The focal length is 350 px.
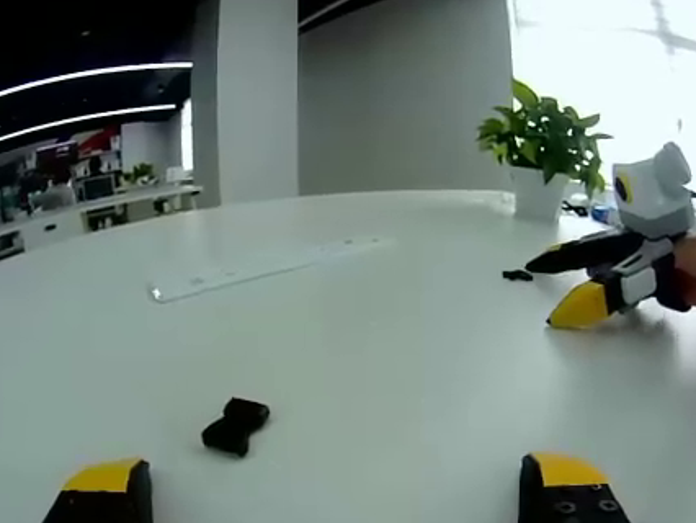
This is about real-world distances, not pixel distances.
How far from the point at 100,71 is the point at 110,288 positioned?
4738 millimetres

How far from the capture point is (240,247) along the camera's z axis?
399 millimetres

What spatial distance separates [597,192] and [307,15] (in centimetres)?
341.9

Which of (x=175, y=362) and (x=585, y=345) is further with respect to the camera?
(x=585, y=345)

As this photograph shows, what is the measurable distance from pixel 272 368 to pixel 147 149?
579.7cm

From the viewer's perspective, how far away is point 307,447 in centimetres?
11.5

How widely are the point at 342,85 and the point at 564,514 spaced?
345.1 cm

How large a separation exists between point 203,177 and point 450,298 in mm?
2415

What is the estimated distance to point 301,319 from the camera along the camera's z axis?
0.719 ft

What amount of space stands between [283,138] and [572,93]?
79.64 inches

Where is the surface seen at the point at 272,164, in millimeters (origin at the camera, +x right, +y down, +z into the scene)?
(-529, -702, 2367)

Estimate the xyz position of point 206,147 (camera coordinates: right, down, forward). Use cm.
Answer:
(-97.7, -82.7, 221.5)

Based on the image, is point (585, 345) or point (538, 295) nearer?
point (585, 345)

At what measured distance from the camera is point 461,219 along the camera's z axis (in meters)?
0.65

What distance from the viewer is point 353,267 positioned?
0.33 metres

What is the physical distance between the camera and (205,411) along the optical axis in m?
0.13

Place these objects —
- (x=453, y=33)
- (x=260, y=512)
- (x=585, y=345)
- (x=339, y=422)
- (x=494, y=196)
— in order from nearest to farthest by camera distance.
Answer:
(x=260, y=512) → (x=339, y=422) → (x=585, y=345) → (x=494, y=196) → (x=453, y=33)

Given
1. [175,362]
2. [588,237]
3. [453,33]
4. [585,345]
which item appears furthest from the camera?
[453,33]

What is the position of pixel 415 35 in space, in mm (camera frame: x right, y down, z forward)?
(567, -1848, 2335)

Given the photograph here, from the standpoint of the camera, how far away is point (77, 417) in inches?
4.31

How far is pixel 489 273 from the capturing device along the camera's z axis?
32.7 centimetres

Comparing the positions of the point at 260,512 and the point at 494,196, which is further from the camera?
the point at 494,196

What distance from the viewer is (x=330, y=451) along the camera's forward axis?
11.3 cm
